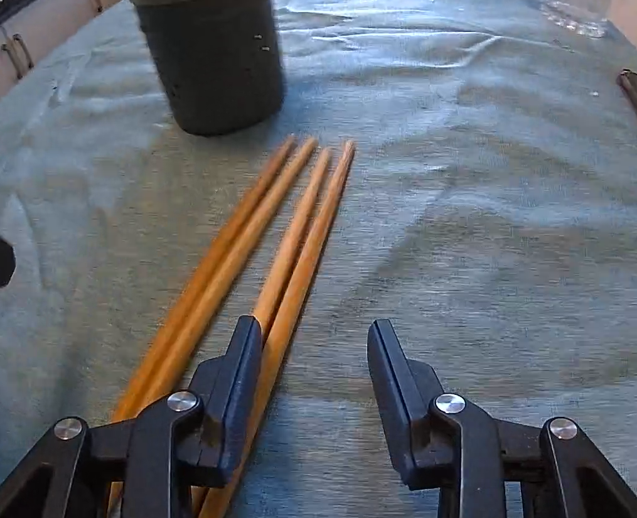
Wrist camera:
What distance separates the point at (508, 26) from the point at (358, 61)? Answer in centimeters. ~16.7 cm
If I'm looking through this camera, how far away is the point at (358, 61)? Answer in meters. ~0.241 m
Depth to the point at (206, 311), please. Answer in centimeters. ~14.1 cm
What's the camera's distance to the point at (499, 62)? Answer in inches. ~9.2 in
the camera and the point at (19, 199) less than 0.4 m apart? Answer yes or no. yes
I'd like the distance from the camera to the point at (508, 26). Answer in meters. ~0.272 m
